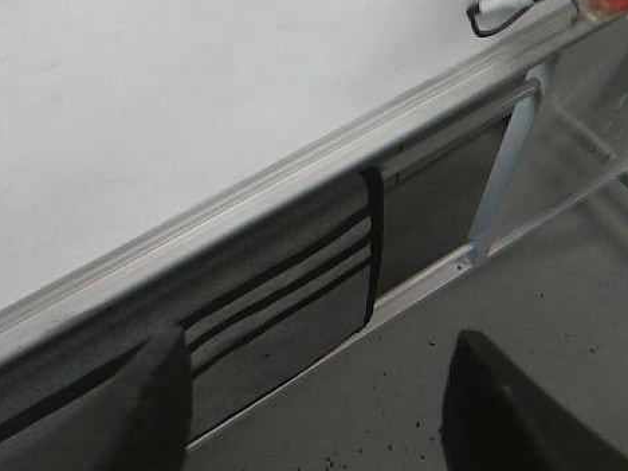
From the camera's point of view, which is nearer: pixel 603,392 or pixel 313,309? Pixel 313,309
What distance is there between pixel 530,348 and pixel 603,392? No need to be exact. 12 centimetres
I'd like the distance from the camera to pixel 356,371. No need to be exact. 110 centimetres
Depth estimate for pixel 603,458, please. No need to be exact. 8 centimetres
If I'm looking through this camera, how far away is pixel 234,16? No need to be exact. 26 centimetres
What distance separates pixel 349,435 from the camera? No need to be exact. 105 centimetres
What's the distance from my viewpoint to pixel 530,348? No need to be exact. 111 centimetres
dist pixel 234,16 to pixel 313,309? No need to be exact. 30 centimetres
